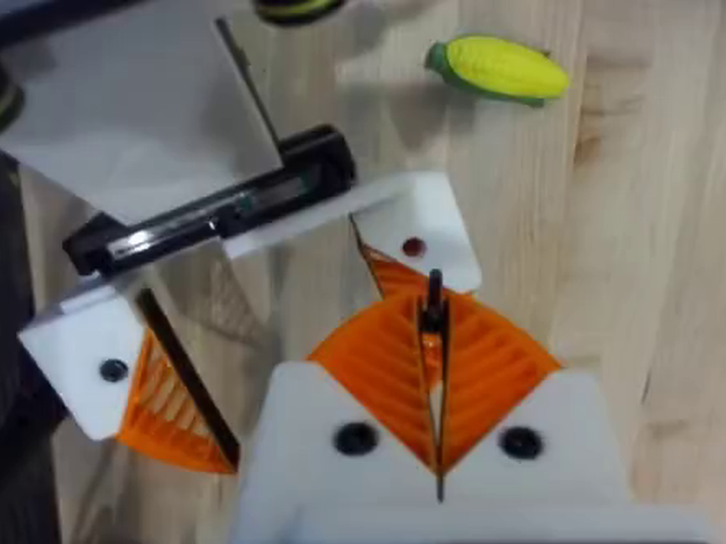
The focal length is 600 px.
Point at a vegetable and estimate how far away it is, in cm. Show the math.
Pixel: (495, 69)
Endpoints: (429, 50), (568, 87)
Span in the image = √((568 − 429)² + (87 − 50)²) = 144 px
Real span ≈ 9.2 cm
Distance = focal length × real span ÷ span in the image = 600 × 9.2 ÷ 144 = 38.3 cm
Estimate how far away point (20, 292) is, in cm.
121.6
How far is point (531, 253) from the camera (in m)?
0.43
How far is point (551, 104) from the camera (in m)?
0.40
